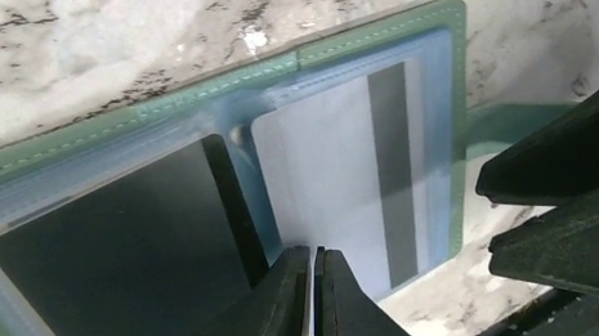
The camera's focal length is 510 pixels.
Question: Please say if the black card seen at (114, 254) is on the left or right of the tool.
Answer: left

